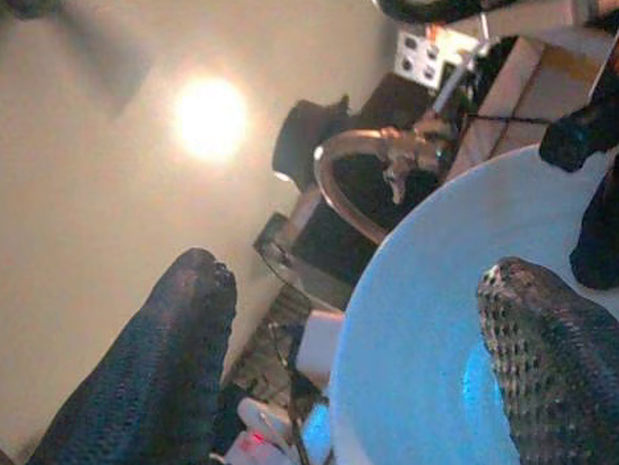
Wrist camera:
Input: whether pixel <421, 332> is farther from the viewer than pixel <572, 407>
Output: Yes
Input: Depth estimate for pixel <173, 315>, please.
Output: Roughly 7.7 cm.
Input: distance pixel <613, 342> and pixel <424, 363>
Output: The distance is about 14.4 cm.
